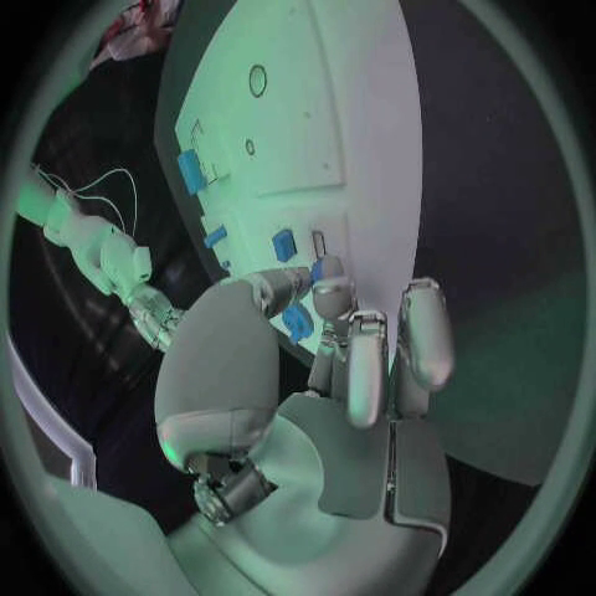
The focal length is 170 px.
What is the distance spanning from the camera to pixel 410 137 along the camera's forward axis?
63 mm

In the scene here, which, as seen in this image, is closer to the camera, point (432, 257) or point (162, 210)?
point (432, 257)

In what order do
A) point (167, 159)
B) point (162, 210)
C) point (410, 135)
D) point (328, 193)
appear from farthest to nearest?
point (162, 210)
point (167, 159)
point (328, 193)
point (410, 135)

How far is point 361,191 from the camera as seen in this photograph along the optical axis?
3.92 inches

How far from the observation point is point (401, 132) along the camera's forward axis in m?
0.064

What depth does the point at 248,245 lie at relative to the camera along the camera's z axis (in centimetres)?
24.6

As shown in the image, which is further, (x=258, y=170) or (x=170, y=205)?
(x=170, y=205)

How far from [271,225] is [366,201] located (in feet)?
0.365

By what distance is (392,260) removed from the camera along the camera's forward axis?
11.0 cm

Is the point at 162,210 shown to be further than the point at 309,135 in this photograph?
Yes

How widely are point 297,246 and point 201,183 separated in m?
0.212

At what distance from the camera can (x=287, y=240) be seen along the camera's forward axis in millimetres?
157

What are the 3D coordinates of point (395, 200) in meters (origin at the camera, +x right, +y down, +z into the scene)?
(0.059, -0.049, 0.088)

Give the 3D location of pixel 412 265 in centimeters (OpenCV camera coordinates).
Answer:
(7.8, -1.9, 10.1)

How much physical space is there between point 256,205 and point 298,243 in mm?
70

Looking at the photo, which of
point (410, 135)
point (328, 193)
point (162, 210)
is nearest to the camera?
point (410, 135)

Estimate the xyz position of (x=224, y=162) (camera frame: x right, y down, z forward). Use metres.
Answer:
(-0.095, -0.136, 0.170)

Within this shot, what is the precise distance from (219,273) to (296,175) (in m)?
0.471

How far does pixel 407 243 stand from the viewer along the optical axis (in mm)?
96

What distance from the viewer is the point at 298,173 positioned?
11.7 centimetres

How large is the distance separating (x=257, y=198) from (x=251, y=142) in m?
0.054

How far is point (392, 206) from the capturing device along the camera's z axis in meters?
0.091

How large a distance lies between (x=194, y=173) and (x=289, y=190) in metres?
0.204
